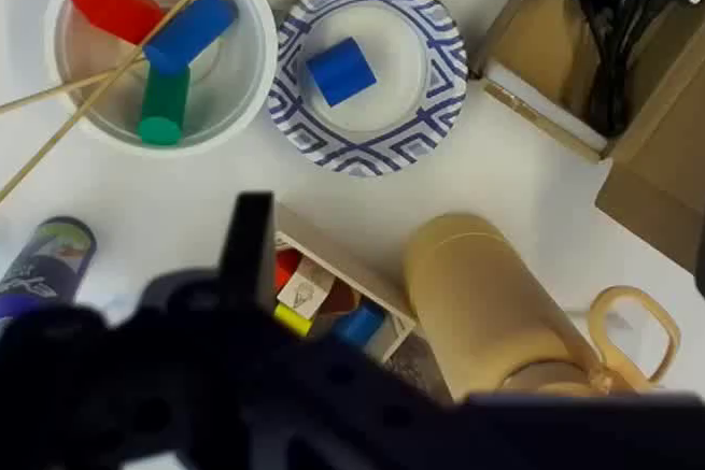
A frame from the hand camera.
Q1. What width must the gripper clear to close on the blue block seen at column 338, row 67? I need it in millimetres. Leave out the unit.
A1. 41

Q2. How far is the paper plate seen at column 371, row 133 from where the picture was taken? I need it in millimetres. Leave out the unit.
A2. 618

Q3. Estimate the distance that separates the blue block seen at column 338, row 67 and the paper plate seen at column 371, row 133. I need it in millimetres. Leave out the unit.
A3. 66

